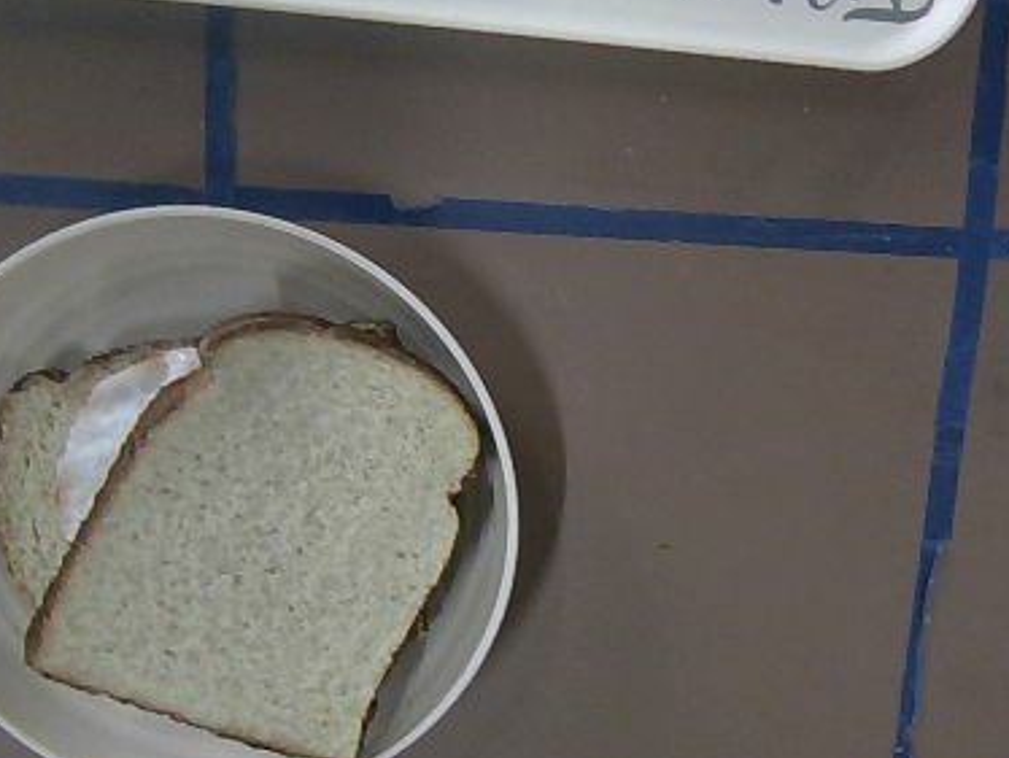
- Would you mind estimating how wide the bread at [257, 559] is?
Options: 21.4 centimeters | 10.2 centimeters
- 10.2 centimeters
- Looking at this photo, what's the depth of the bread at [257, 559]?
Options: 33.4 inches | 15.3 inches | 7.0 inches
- 15.3 inches
